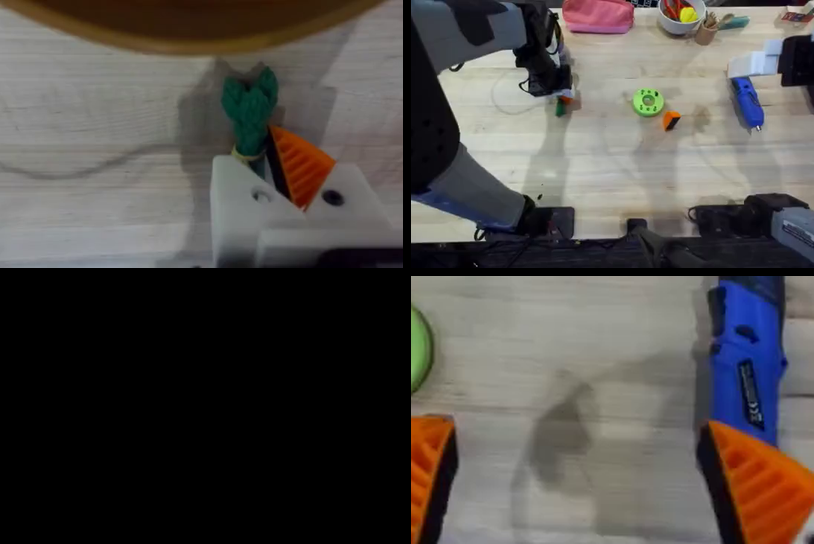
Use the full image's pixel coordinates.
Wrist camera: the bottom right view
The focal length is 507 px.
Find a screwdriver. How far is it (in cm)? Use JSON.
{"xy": [748, 323], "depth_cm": 35.4}
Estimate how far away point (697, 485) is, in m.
0.396
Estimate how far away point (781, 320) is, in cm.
36.0
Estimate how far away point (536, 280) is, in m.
0.400
